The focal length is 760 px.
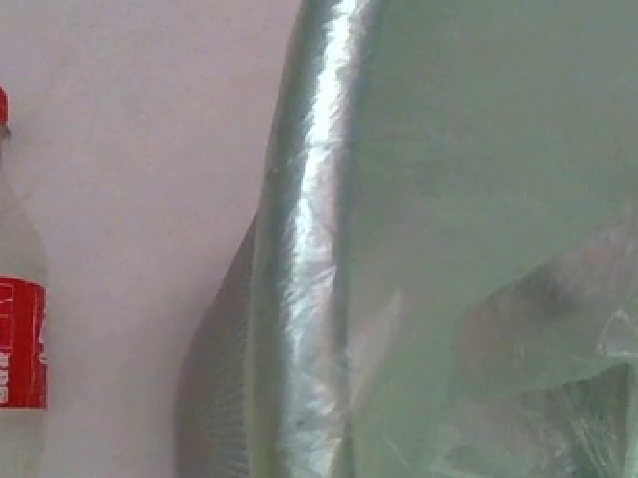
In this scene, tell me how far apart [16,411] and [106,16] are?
0.630ft

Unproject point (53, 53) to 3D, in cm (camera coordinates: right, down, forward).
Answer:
(-11.9, -8.3, 35.3)

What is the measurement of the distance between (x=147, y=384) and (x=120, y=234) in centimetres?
6.7

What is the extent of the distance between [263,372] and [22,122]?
302 mm

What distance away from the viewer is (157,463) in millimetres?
320

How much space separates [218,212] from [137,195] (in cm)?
3.7

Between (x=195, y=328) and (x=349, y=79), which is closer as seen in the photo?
(x=349, y=79)

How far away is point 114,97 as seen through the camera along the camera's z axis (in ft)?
1.168

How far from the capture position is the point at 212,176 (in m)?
0.361

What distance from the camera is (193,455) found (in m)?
0.320

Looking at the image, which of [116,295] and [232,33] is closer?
[116,295]

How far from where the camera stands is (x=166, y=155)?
357mm

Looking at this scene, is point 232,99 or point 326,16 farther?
point 232,99

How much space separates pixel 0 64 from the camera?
1.130 ft

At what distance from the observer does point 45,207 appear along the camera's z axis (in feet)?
1.097

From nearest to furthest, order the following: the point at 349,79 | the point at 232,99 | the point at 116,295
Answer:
the point at 349,79 < the point at 116,295 < the point at 232,99

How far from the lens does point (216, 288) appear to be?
1.137ft

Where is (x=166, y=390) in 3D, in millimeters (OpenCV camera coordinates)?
(-65, 65, 329)

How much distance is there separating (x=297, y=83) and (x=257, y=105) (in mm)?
303

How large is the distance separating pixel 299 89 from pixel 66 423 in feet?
0.893

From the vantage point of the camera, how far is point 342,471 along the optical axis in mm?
69

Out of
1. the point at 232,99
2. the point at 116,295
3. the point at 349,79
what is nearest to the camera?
the point at 349,79

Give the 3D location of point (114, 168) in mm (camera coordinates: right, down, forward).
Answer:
(-91, -31, 348)
